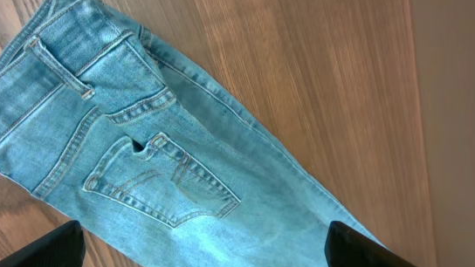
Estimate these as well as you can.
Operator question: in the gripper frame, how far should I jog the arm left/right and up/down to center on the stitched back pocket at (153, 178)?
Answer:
0.059 meters left, then 0.105 meters down.
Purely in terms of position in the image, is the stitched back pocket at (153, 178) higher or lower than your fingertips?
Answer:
Higher.
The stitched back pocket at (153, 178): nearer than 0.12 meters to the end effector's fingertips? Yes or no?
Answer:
No.
